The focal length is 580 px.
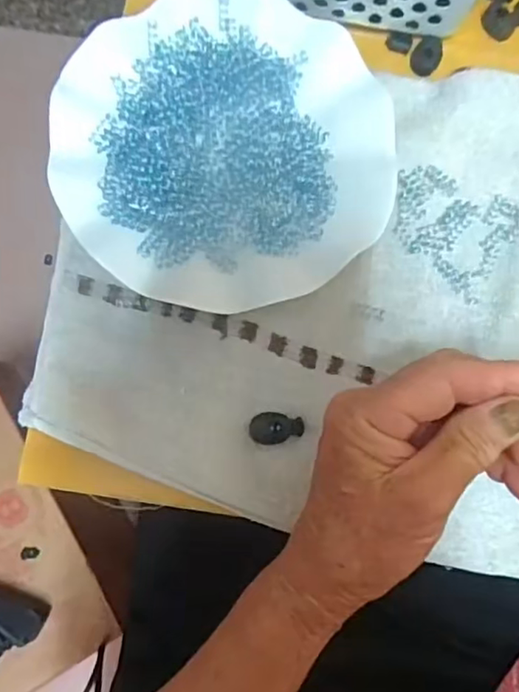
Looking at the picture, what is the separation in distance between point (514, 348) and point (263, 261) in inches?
5.75

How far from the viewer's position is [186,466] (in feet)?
1.00

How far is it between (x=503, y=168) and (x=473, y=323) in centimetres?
9.5

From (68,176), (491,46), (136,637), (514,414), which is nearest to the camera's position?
(514,414)

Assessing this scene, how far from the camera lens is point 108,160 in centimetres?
32.1

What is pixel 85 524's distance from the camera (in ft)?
1.84

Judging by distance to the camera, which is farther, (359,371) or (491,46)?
(491,46)

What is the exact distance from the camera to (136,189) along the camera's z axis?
1.044 feet

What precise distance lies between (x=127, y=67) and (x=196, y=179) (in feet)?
0.25

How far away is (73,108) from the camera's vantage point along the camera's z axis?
32.4 centimetres

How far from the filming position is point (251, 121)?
0.33m

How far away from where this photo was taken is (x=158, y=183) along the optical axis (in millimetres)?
319

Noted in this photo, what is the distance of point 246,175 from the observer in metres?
0.33

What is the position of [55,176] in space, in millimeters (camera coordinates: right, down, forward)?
(-108, -90, 314)

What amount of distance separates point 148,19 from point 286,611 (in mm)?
319

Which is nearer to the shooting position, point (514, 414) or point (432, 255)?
point (514, 414)

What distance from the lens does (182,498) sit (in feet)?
1.00

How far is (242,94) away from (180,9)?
60mm

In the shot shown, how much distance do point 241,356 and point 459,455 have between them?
132mm

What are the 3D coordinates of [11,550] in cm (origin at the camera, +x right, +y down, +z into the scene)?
(-23.6, 19.5, 55.6)

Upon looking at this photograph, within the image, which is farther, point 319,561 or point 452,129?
point 452,129

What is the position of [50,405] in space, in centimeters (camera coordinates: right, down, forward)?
(-11.0, 3.2, 30.8)

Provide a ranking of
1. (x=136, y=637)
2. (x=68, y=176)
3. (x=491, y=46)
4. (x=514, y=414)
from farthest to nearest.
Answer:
1. (x=136, y=637)
2. (x=491, y=46)
3. (x=68, y=176)
4. (x=514, y=414)
